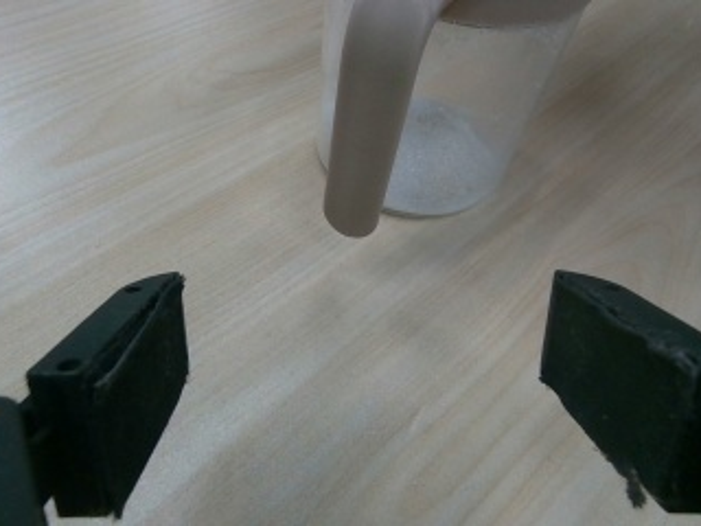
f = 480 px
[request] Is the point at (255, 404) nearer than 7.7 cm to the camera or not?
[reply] no
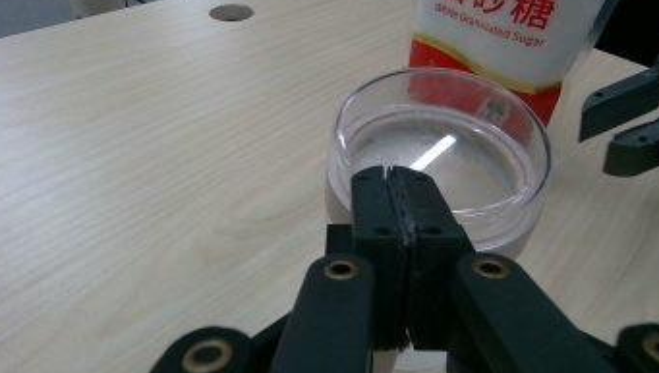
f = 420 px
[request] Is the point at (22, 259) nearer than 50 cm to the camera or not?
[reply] yes
